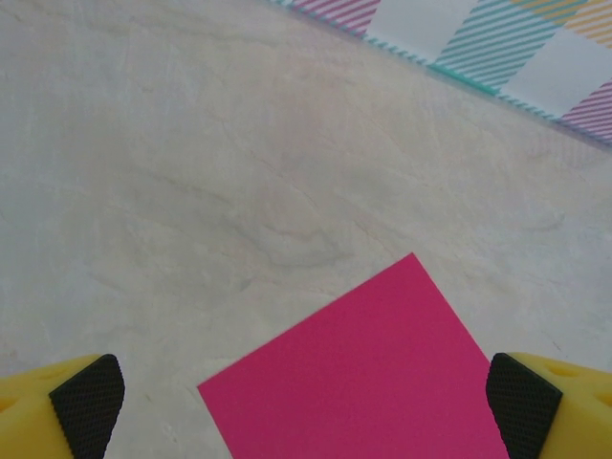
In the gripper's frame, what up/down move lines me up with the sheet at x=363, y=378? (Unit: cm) Down by 12.8 centimetres
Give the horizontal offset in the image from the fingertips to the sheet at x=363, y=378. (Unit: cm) Right by 4.2 centimetres
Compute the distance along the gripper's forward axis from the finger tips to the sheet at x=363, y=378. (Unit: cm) 11.5 centimetres
